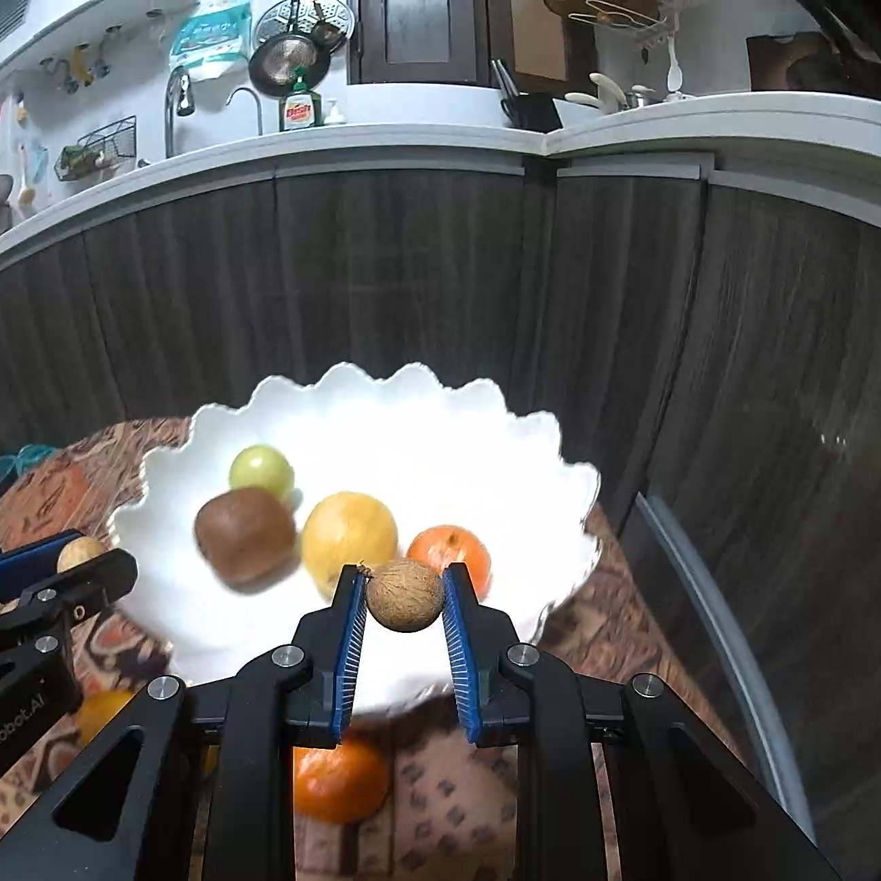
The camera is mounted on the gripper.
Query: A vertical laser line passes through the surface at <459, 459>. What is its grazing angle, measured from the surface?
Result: Approximately 48 deg.
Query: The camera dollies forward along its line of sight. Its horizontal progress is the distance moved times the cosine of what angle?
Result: Approximately 34 deg.
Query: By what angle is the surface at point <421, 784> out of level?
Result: Approximately 0 deg.
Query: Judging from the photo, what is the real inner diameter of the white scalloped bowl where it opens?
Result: Approximately 0.27 meters.
